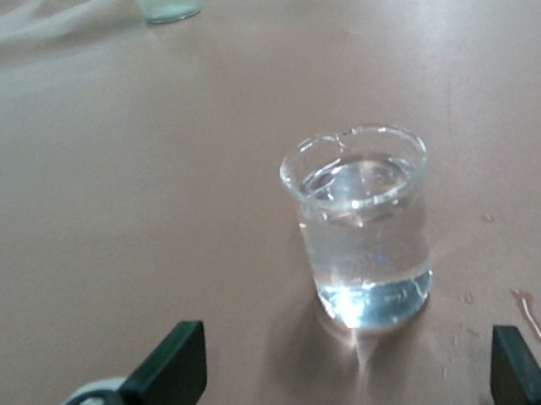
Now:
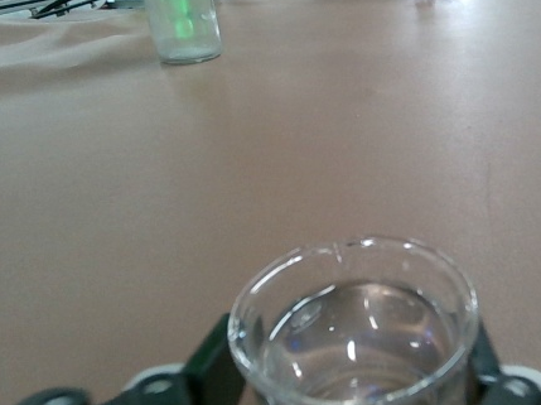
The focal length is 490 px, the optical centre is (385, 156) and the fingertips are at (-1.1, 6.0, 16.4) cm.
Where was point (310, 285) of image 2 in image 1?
[323, 161]
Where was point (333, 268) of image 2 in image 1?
[336, 149]
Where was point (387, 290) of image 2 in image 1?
[373, 163]
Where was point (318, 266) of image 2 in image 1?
[325, 149]
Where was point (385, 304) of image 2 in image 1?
[372, 173]
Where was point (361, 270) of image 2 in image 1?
[354, 148]
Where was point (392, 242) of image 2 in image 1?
[373, 128]
